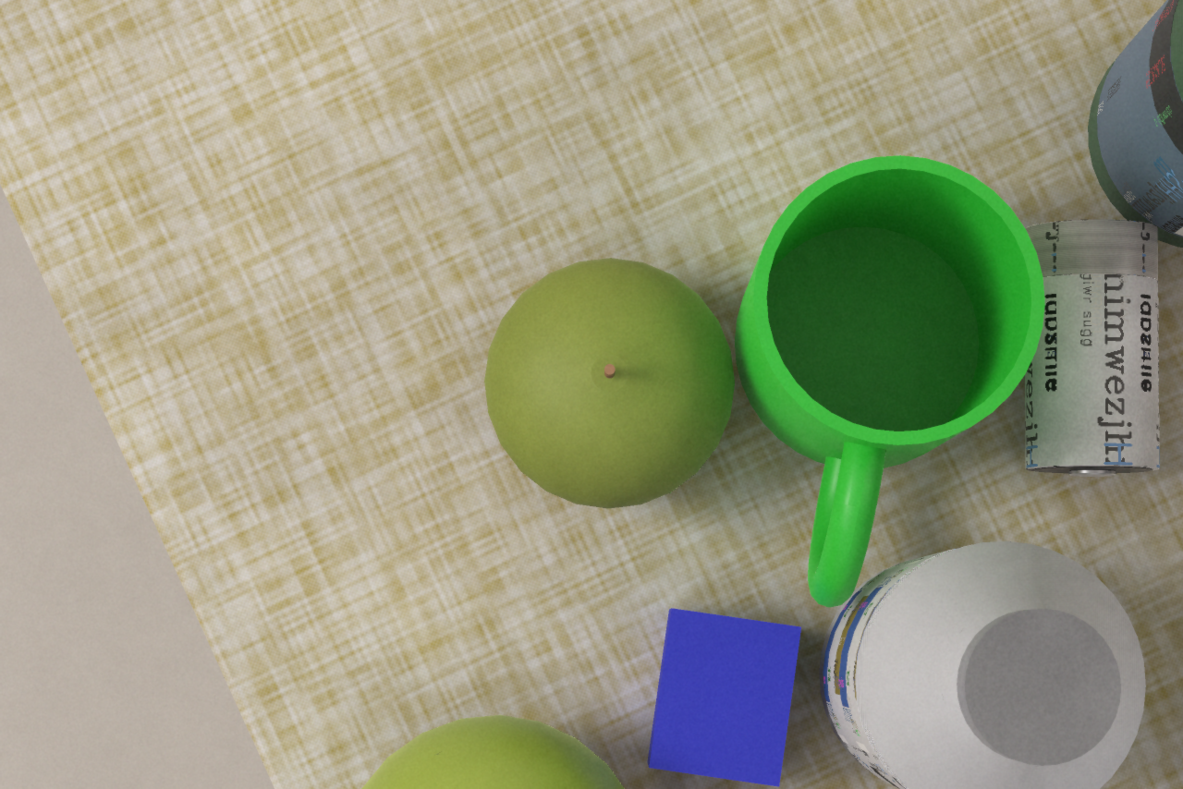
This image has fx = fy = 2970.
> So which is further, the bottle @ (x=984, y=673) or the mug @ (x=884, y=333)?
Comparing how far the bottle @ (x=984, y=673) and the mug @ (x=884, y=333) are from the camera, the farther is the mug.
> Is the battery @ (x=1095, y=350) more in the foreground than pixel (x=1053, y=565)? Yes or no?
no
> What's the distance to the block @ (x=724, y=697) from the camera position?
The block @ (x=724, y=697) has a depth from the camera of 72.2 cm.
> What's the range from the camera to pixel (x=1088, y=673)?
Seen from the camera, pixel (x=1088, y=673) lies at a depth of 56.9 cm.
